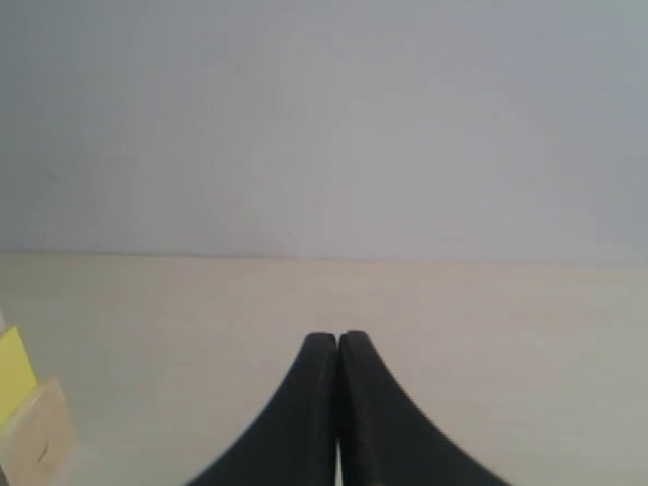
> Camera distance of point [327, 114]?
701 mm
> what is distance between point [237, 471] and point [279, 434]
10 mm
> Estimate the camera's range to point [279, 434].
78 mm
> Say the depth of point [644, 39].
618 mm
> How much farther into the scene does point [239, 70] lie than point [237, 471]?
617 mm
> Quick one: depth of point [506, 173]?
712 mm
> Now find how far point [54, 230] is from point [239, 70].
388 mm
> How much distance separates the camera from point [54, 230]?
832 mm
